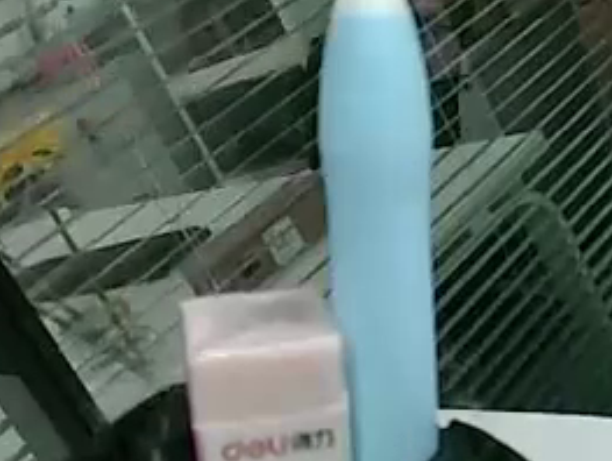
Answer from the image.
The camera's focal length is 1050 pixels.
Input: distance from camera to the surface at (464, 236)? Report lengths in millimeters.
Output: 1007 millimeters
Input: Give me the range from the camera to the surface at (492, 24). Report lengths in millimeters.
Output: 1032 millimeters
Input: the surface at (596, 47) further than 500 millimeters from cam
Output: yep
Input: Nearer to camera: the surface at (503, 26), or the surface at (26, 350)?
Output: the surface at (26, 350)
